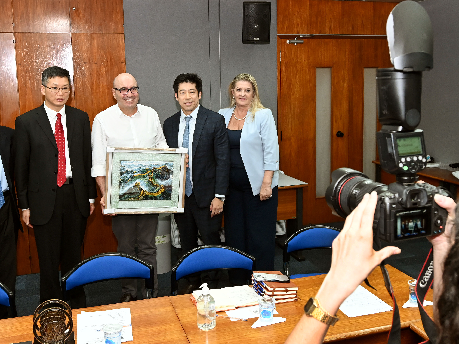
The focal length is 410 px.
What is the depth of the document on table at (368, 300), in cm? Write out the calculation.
Endpoints: (358, 286), (392, 310)
Physical size ≈ 21.2 cm
Apparent size = √((392 − 358)² + (310 − 286)²) = 42 px
Distance from the camera = focal length × physical size / apparent size = 410 × 21.2 / 42 = 207.0 cm
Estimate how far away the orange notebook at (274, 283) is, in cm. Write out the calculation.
Endpoints: (253, 271), (297, 289)
Physical size ≈ 25.5 cm
Apparent size = √((297 − 253)² + (289 − 271)²) = 48 px
Distance from the camera = focal length × physical size / apparent size = 410 × 25.5 / 48 = 217.8 cm
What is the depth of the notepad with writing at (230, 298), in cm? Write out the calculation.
Endpoints: (195, 300), (257, 294)
Physical size ≈ 33.6 cm
Apparent size = √((257 − 195)² + (300 − 294)²) = 62 px
Distance from the camera = focal length × physical size / apparent size = 410 × 33.6 / 62 = 222.2 cm
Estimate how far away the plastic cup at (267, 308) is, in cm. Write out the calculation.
Endpoints: (266, 295), (266, 321)
Physical size ≈ 12.3 cm
Apparent size = 321 − 295 = 26 px
Distance from the camera = focal length × physical size / apparent size = 410 × 12.3 / 26 = 194.0 cm
